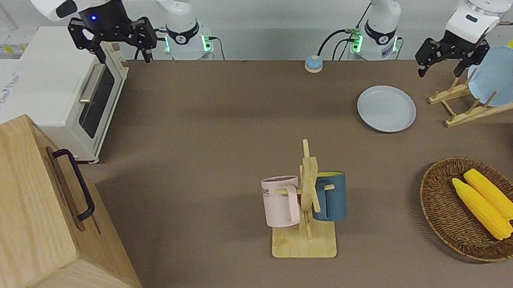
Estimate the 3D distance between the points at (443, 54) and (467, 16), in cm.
12.5
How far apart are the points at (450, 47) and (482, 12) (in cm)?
11.6
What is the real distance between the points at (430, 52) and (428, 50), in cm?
1.0
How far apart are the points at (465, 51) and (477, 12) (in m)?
0.123
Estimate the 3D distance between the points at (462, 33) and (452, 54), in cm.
11.8
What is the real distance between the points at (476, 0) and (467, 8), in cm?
2.2
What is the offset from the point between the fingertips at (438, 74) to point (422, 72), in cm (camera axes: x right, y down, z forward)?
-4.7, 0.1, -2.5
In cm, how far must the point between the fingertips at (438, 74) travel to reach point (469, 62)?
7.1
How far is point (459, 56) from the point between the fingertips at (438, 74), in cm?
7.2
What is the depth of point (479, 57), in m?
0.789
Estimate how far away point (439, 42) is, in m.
0.762
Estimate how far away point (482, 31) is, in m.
0.645
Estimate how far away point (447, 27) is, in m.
0.666
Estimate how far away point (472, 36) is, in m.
0.645
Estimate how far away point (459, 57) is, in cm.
78.4
